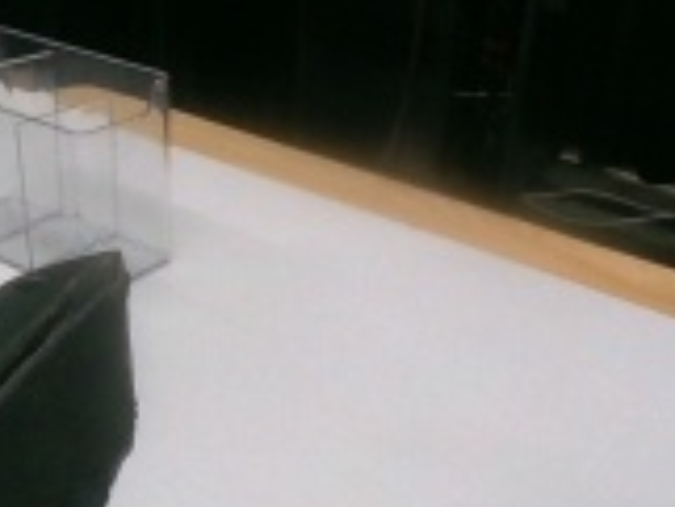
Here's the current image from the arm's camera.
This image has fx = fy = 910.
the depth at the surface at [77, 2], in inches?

I'd estimate 57.3 inches.

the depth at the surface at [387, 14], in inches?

I'd estimate 63.7 inches.

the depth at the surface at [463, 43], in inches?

I'd estimate 68.8 inches.

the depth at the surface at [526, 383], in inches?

I'd estimate 16.0 inches.

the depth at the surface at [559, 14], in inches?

I'd estimate 65.1 inches.

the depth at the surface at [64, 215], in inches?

I'd estimate 17.2 inches.

